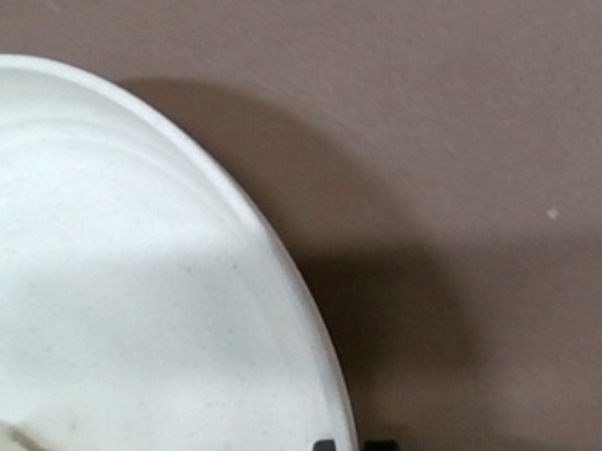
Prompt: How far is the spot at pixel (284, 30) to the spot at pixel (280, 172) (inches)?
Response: 1.4 inches

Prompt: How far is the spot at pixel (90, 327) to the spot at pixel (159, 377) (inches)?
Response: 1.0 inches

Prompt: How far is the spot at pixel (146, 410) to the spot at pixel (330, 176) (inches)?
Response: 3.2 inches

